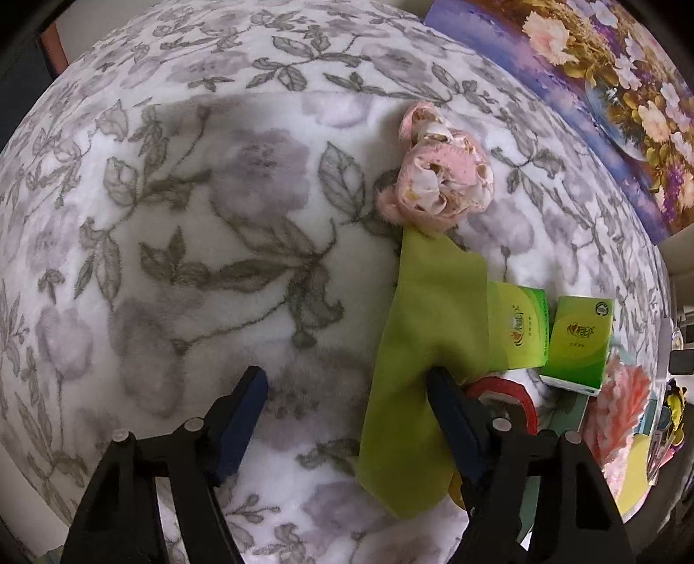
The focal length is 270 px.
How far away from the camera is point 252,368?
10.6cm

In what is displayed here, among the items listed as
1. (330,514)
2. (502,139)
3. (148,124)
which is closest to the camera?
(330,514)

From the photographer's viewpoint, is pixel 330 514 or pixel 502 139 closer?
pixel 330 514

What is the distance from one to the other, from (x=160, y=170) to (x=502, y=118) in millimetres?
287

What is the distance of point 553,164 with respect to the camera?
188mm

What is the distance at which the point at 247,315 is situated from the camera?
0.12 m

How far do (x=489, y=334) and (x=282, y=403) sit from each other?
102mm

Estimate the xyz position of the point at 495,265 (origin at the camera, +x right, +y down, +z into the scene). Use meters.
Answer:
(0.094, -0.012, 0.153)

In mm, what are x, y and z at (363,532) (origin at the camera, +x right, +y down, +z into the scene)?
(10, 140, 103)

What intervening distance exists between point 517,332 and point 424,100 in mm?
185

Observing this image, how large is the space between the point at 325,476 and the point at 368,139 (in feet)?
0.63

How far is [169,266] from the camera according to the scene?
4.58 inches

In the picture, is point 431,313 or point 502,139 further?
point 502,139

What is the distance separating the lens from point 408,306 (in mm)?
111

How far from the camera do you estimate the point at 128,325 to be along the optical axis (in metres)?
0.10

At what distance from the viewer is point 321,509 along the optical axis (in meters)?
0.10

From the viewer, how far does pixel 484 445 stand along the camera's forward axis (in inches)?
2.40
